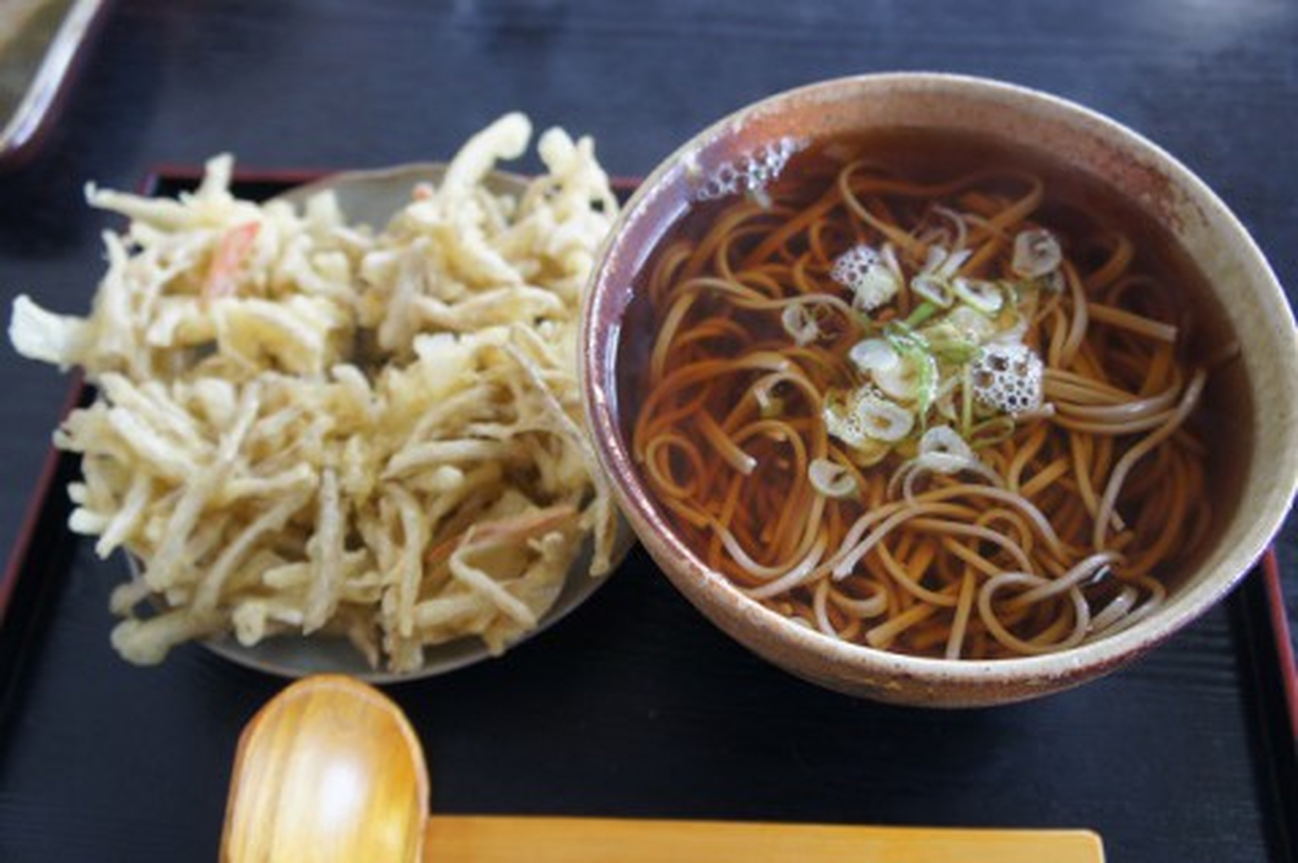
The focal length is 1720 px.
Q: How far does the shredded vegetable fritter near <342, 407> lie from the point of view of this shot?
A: 17.5in
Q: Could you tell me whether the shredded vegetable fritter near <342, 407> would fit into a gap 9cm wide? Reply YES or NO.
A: NO
